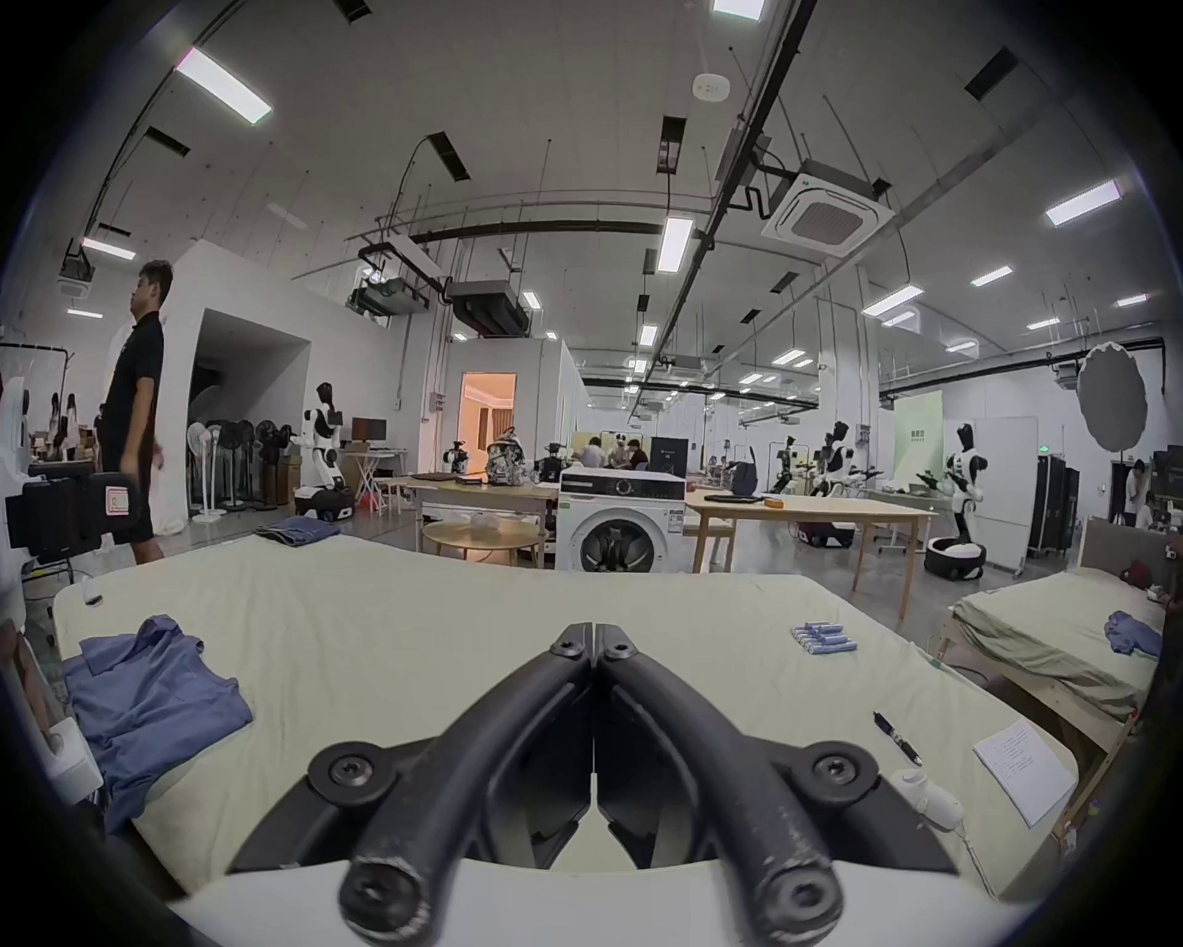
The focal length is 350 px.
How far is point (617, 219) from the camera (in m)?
5.150
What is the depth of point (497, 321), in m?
5.738
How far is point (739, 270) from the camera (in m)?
6.563
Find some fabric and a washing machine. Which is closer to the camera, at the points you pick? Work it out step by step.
Fabric: at (334, 642), depth: about 49.9 cm
Washing machine: at (618, 521), depth: about 161.7 cm
Depths: 49.9 < 161.7
Answer: fabric
